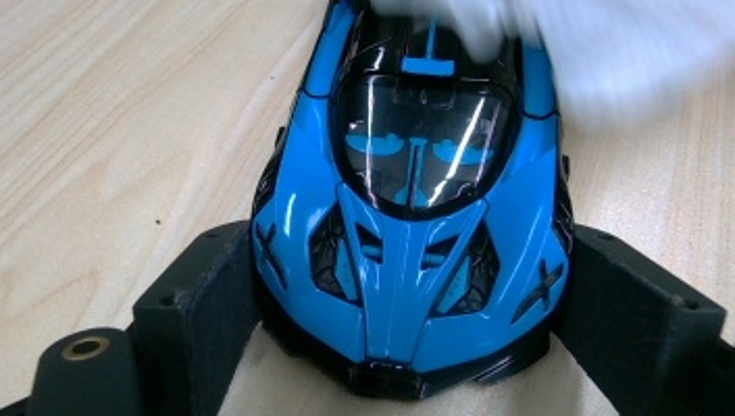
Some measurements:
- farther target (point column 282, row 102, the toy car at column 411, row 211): point column 282, row 102
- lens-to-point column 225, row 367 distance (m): 0.076
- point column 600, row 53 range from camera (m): 0.112
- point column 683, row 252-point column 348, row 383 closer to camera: point column 348, row 383
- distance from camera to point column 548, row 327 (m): 0.083
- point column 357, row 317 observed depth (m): 0.080
